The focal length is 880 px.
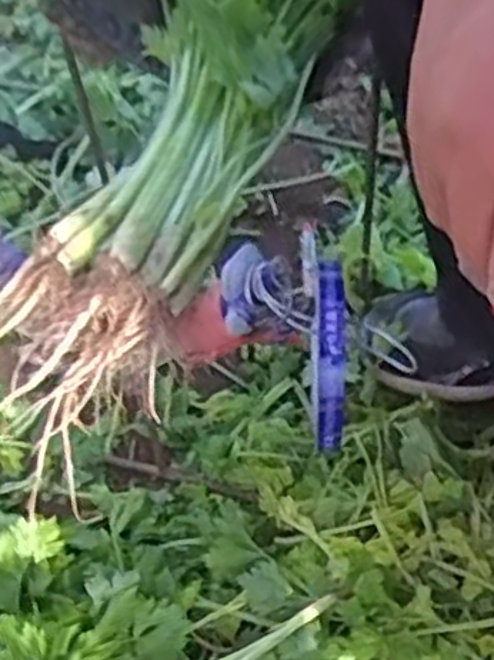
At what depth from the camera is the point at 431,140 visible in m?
0.287

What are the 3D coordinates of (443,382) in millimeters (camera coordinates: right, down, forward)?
(156, 42, 689)

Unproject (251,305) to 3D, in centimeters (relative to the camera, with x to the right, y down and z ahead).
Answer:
(0.3, -1.0, 45.6)

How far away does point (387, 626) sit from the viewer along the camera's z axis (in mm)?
552

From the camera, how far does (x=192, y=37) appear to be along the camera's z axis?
0.604m

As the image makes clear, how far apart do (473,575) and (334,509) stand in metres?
0.110

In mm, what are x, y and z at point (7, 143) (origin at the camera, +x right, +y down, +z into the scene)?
(-217, -162, 869)

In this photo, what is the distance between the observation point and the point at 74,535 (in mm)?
624

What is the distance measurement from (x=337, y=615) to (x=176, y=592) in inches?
4.47

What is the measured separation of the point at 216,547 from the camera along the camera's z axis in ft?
1.970

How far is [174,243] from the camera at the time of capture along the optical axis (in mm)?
506

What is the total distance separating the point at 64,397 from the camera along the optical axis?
1.478ft

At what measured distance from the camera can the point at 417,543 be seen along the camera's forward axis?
58.5cm

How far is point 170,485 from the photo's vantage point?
67.7 cm
